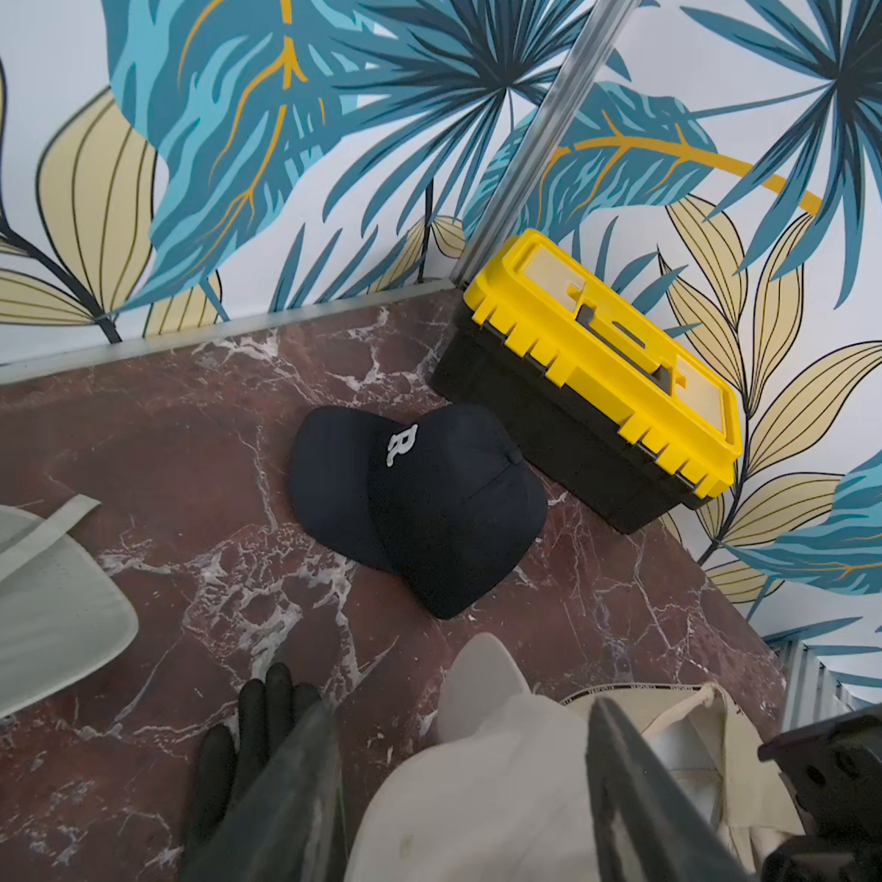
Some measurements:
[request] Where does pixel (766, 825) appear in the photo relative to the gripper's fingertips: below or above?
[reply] below
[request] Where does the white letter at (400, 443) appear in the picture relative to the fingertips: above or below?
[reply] above
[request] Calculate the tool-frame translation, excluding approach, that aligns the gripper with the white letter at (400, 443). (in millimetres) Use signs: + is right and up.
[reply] [-55, -123]
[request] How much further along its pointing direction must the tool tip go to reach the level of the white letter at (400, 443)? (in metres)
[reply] 0.347
